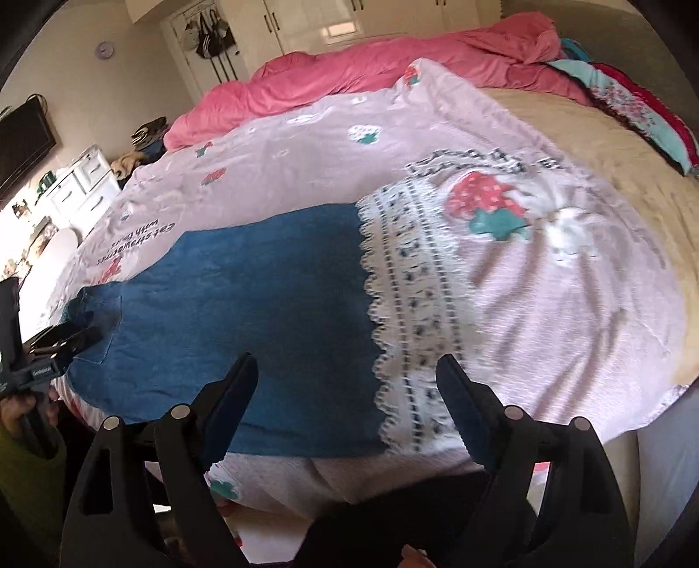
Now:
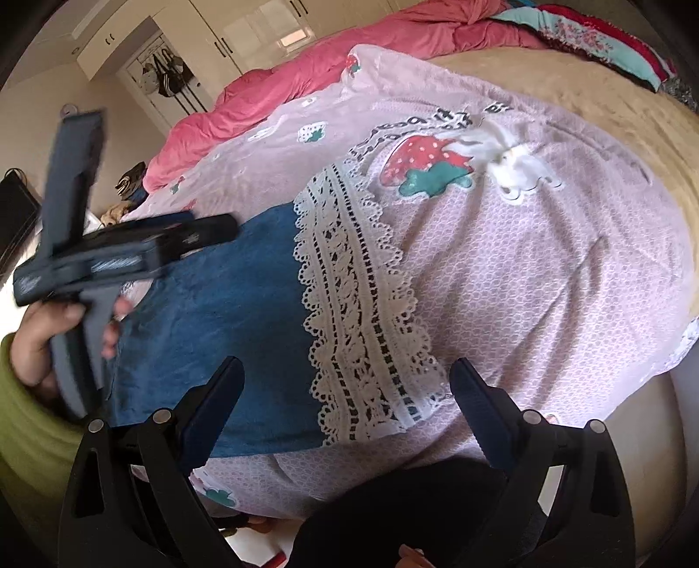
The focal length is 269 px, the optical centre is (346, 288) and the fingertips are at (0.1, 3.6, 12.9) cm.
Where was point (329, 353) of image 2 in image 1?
[398, 369]
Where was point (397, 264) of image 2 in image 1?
[471, 299]
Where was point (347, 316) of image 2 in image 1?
[423, 338]
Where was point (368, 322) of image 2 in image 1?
[448, 349]
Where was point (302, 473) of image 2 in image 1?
[343, 478]
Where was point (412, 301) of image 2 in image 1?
[488, 337]
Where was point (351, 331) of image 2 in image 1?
[428, 353]
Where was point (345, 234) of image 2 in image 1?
[425, 258]
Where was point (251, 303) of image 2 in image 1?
[304, 301]
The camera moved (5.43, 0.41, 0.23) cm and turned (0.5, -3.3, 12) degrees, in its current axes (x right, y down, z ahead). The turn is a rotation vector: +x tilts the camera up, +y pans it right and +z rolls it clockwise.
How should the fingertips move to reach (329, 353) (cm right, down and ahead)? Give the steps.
Same point in image 1: (398, 369)
Lens distortion: small
Without the rotation = (398, 369) rotated by (-0.5, 3.3, -12) degrees = (431, 358)
Disparity in x = 431 − 329 = 102 px
Pixels from centre = 431 − 346 = 85 px
Depth = (focal length × move right − pixels from centre × move ahead) / disparity = (269 × 5.43 − 85 × 0.23) / 102 = (1460.67 − 19.55) / 102 = 1441.12 / 102 = 14.1 cm
Right of the camera = (x − centre x) × depth / focal length = (329 − 346) × 14.1 / 269 = -0.9 cm
Down from the camera = (y − centre y) × depth / focal length = (353 − 288) × 14.1 / 269 = 3.4 cm
From the fingertips = (right, down, depth) − fingertips = (-0.9, 3.4, 14.1) − (0.1, 3.6, 12.9) = (-1.0, -0.2, 1.2) cm
Between the fingers? maybe
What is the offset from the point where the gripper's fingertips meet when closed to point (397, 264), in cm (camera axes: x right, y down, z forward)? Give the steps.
Same point in image 1: (471, 299)
Lens distortion: too large to triangulate
Depth by eye ≈ 13.7 cm
Right of the camera = (x − centre x) × depth / focal length = (397 − 346) × 13.7 / 269 = 2.6 cm
Down from the camera = (y − centre y) × depth / focal length = (264 − 288) × 13.7 / 269 = -1.2 cm
From the fingertips = (right, down, depth) − fingertips = (2.6, -1.2, 13.7) − (0.1, 3.6, 12.9) = (2.5, -4.8, 0.8) cm
Between the fingers? no
